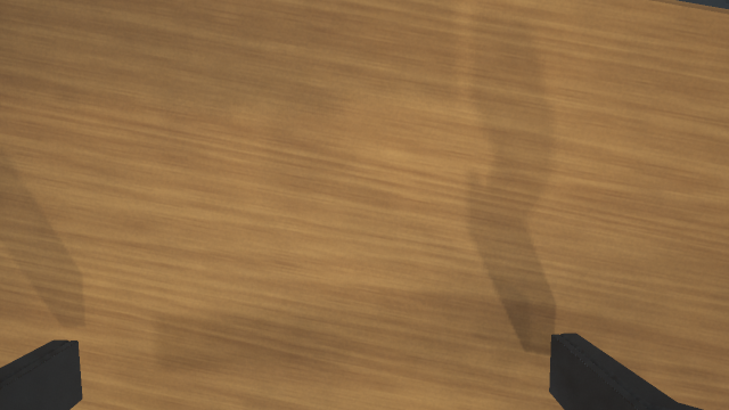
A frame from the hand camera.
How far is the spot at column 125, row 300 from me, looking through this camera?
Options: 10 centimetres | 22 centimetres | 104 centimetres | 48 centimetres
10 centimetres
What's the z-distance of the spot at column 613, row 248 from the camera?
Options: 20 centimetres | 10 centimetres
10 centimetres
How far away from the viewer does the spot at column 84, row 352 sit?
Options: 5 centimetres | 11 centimetres
11 centimetres
Give the 3D distance separating the spot at column 621, row 278 and the spot at column 84, row 352.
Options: 4 centimetres | 7 centimetres | 14 centimetres
14 centimetres
